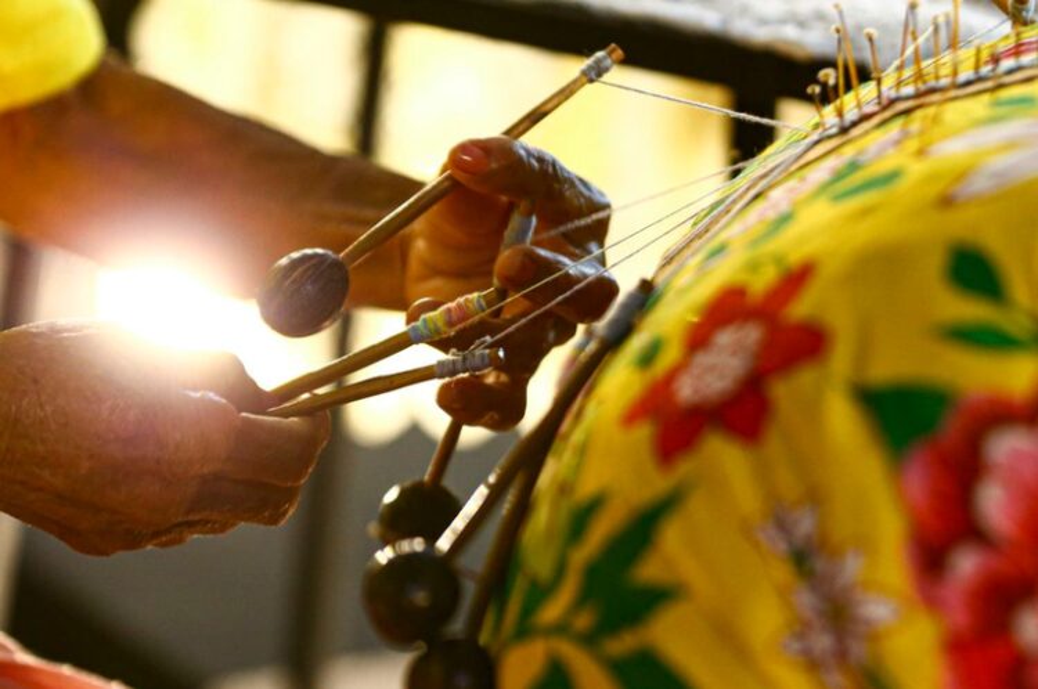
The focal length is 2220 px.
(1) Check the length of the dark wooden bobbin near x=451, y=543.
Solution: 14.8 centimetres
(2) Width of the pin near x=840, y=64 please.
Solution: 0.4 centimetres
